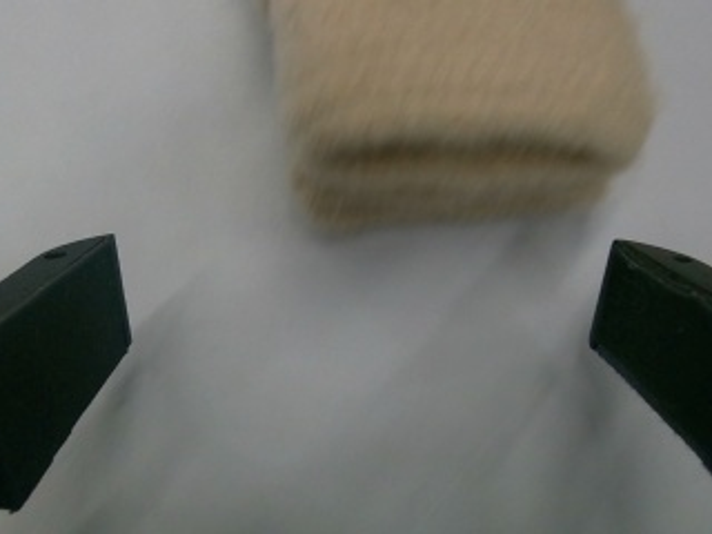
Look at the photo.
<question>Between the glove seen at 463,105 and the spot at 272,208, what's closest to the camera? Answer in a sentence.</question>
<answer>Between the glove seen at 463,105 and the spot at 272,208, the lens is nearest to the glove seen at 463,105.</answer>
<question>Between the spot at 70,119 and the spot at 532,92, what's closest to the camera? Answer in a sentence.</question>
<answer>Between the spot at 70,119 and the spot at 532,92, the lens is nearest to the spot at 532,92.</answer>
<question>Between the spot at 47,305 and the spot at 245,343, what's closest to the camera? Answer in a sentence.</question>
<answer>Between the spot at 47,305 and the spot at 245,343, the lens is nearest to the spot at 47,305.</answer>
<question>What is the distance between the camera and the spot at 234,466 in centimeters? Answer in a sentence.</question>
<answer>The camera is separated from the spot at 234,466 by 9.8 centimetres.</answer>
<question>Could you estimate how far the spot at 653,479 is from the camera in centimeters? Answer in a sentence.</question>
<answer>In this image, the depth of the spot at 653,479 is roughly 10.4 centimetres.</answer>
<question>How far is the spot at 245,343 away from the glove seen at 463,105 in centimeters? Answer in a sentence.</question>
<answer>The Euclidean distance from the spot at 245,343 to the glove seen at 463,105 measures 6.7 centimetres.</answer>
